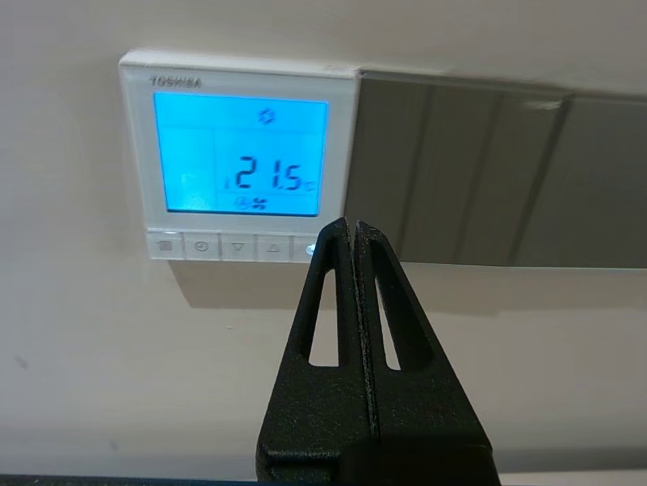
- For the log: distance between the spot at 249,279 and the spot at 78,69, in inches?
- roughly 4.7 inches
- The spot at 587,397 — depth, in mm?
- roughly 307 millimetres
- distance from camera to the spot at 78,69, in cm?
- roughly 16.8 centimetres
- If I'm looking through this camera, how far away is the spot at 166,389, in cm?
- roughly 27.4 centimetres
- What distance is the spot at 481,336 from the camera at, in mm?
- roughly 265 millimetres
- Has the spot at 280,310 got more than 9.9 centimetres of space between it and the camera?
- yes
